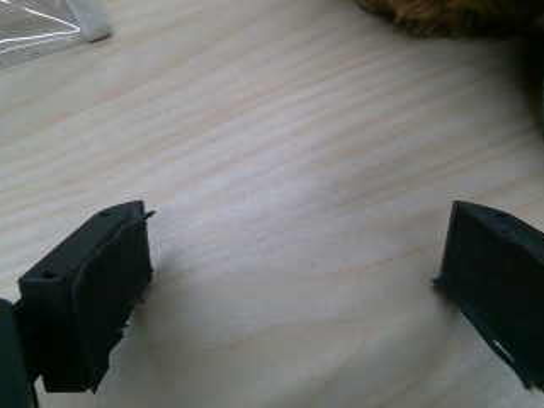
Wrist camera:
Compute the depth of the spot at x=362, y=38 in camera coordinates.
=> It's 0.149 m away.
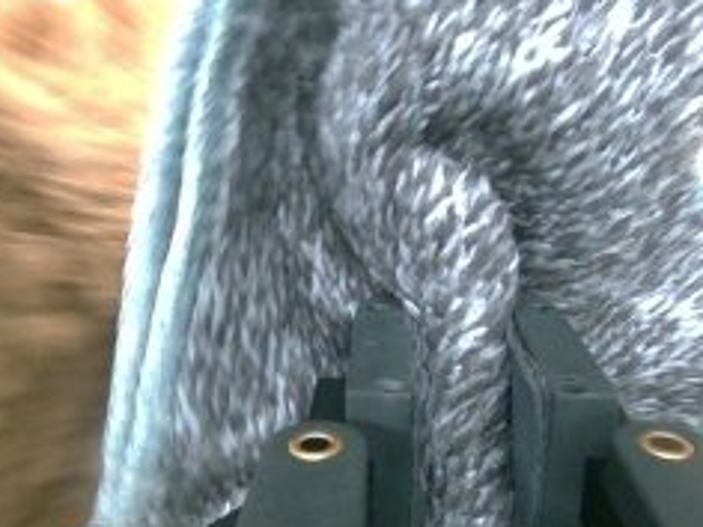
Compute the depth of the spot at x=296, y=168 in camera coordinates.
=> It's 0.104 m away.
